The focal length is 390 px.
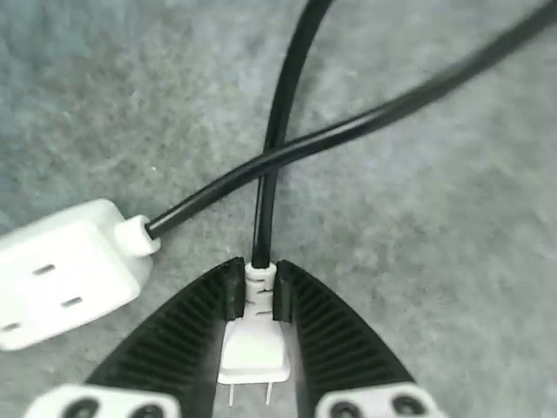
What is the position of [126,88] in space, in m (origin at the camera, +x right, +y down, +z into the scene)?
(-0.043, -0.034, 0.115)

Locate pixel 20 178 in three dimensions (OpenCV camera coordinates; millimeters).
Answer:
(-81, -9, 127)

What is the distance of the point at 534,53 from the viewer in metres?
0.108

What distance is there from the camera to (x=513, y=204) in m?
0.129

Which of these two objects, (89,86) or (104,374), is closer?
(104,374)

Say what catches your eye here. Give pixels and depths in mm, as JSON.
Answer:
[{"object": "white outlet socket", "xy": [61, 271], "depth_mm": 114}, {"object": "grey carpet", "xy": [452, 288], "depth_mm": 144}, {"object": "white two-prong plug", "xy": [253, 344], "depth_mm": 135}]

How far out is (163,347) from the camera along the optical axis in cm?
9.0

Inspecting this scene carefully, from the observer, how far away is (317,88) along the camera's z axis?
0.113 m

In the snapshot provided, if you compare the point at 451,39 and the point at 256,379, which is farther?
the point at 256,379

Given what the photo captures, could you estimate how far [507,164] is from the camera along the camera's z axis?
12.3 centimetres

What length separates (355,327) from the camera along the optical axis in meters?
0.098

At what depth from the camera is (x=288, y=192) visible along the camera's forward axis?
0.420 ft

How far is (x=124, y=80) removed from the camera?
114 millimetres

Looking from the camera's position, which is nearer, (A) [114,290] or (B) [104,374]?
(B) [104,374]

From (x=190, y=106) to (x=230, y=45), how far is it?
21 millimetres

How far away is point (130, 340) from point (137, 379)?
1.3 cm

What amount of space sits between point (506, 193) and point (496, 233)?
0.049 ft

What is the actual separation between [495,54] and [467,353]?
0.113m
